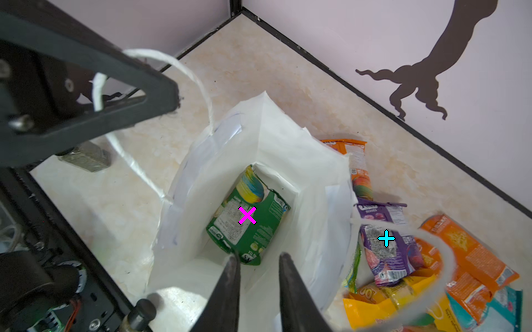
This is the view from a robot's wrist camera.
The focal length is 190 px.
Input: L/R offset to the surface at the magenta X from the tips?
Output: Should be 1.8 centimeters to the left.
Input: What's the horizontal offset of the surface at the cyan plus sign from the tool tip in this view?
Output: Best guess: 25.7 centimeters to the right.
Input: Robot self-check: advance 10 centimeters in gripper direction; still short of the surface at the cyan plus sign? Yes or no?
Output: yes
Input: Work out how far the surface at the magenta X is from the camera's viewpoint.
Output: Around 36.7 centimeters.
